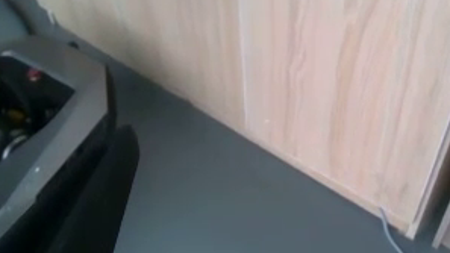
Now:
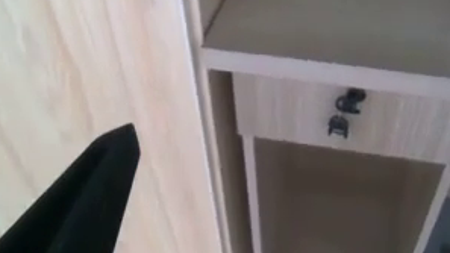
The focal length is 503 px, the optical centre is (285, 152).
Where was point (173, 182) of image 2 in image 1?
[427, 70]
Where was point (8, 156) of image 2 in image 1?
[287, 11]
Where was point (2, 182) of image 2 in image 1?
[268, 38]
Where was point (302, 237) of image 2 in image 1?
out of view
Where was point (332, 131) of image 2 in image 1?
out of view
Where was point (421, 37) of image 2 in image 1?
out of view
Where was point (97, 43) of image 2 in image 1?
out of view
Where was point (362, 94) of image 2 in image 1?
out of view
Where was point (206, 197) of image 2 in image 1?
out of view
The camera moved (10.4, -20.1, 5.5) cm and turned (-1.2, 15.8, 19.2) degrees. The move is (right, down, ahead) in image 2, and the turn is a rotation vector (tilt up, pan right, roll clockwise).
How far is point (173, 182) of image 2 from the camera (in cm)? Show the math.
In image 1: (427, 70)
Lens distortion: small
Corrected for the turn = (427, 70) rotated by (1.2, -15.8, -19.2) degrees = (252, 44)
Shift in y = 44 - 182 = -138 px
Pixels from centre = 44 - 152 = -108 px
Depth = (focal length * move down - pixels from centre * move ahead) / shift = (503 * (-20.1) - (-108) * 5.5) / (-138) = (-10110.3 - (-594)) / (-138) = -9516.3 / (-138) = 69.0 cm
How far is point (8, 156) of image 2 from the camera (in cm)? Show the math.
In image 1: (287, 11)
Lens distortion: small
Corrected for the turn = (287, 11) rotated by (1.2, -15.8, -19.2) degrees = (95, 24)
Shift in y = 24 - 156 = -132 px
Pixels from centre = 24 - 152 = -128 px
Depth = (focal length * move down - pixels from centre * move ahead) / shift = (503 * (-20.1) - (-128) * 5.5) / (-132) = (-10110.3 - (-704)) / (-132) = -9406.3 / (-132) = 71.3 cm
